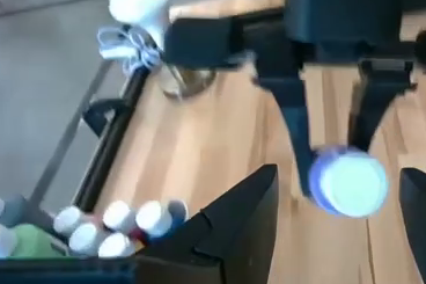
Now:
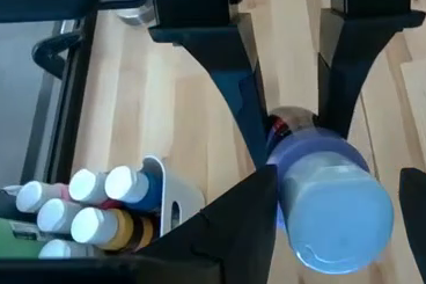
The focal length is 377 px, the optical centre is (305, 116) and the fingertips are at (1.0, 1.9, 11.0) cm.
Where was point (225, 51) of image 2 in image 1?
[294, 96]
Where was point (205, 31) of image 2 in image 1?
[285, 82]
